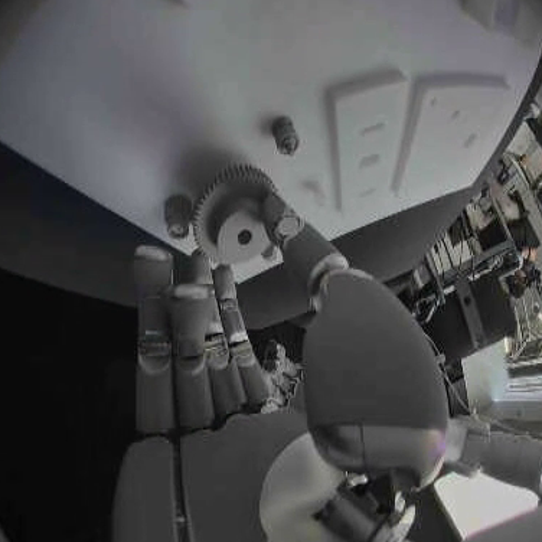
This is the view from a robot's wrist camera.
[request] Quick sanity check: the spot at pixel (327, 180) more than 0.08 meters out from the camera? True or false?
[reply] true
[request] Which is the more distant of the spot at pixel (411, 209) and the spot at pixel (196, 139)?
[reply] spot at pixel (411, 209)
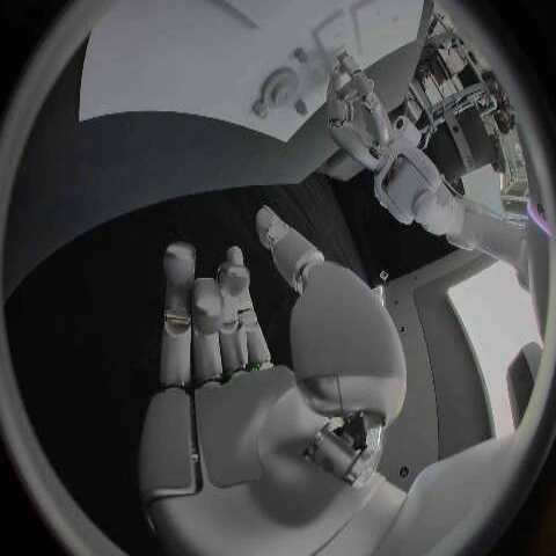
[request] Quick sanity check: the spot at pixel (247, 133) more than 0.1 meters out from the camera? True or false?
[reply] true
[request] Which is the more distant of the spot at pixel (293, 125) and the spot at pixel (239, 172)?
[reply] spot at pixel (239, 172)
